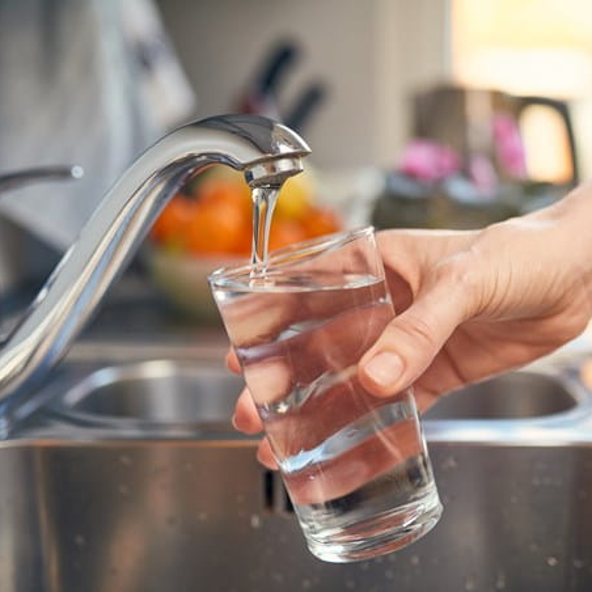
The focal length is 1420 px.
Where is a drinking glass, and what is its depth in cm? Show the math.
Location: (328, 398)
Edges: (286, 249), (380, 553)
Apparent span = sqrt((380 - 286)**2 + (553 - 249)**2) = 318 px
Actual span ~ 13.5 cm
Distance = focal length * actual span / apparent span = 1420 * 13.5 / 318 = 60.3 cm
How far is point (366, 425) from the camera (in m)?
0.602
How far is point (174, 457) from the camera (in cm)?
71.6
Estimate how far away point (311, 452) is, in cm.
60.0
